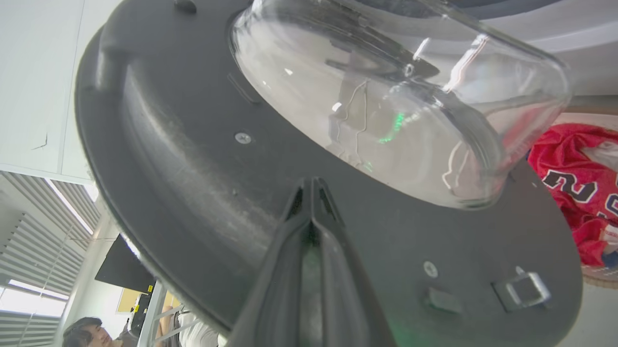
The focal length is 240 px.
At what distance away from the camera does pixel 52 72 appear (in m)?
0.907

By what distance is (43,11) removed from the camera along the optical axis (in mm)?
850

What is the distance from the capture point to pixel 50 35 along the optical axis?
873mm

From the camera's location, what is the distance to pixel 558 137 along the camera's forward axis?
39.5 cm

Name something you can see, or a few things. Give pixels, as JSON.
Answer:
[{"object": "person", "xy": [89, 330]}]

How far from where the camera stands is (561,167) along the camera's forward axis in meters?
0.396

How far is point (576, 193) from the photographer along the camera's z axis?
368 millimetres

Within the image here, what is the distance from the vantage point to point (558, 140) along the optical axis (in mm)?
397
